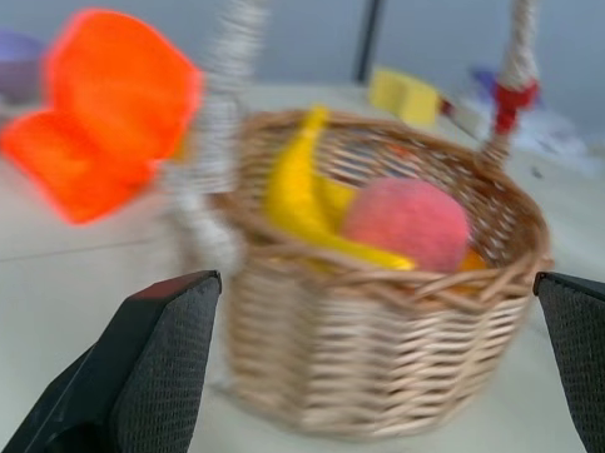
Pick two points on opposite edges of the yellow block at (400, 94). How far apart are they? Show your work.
Real size ~ 11.8 cm
Edge pixels: (371, 80), (438, 114)
Size in the image = sqrt((438 - 371)**2 + (114 - 80)**2) = 75 px
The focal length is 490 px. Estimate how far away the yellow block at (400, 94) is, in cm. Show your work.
Distance = focal length * real size / size in the image = 490 * 11.8 / 75 = 77.1 cm
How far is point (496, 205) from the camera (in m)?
0.31
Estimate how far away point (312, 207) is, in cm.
28.7
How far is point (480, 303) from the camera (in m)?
0.21
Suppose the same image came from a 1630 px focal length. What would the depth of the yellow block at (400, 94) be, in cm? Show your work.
Distance = focal length * real size / size in the image = 1630 * 11.8 / 75 = 256.5 cm
